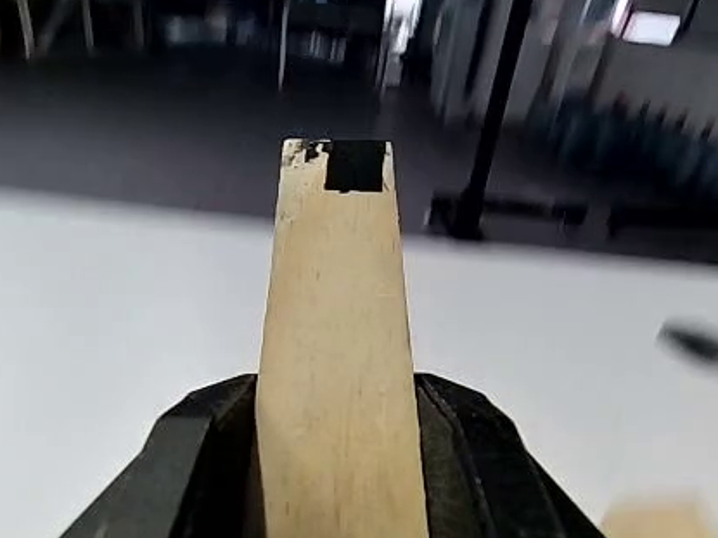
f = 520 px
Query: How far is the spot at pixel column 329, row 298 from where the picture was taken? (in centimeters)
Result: approx. 10.0 cm
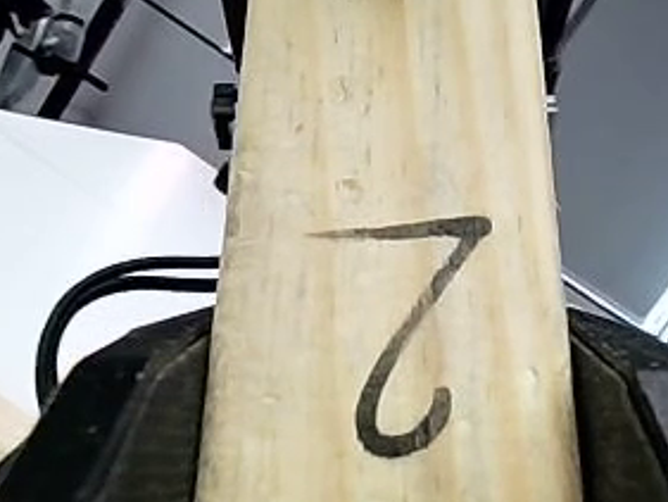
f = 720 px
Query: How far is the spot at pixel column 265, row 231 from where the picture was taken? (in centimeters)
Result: approx. 8.8 cm
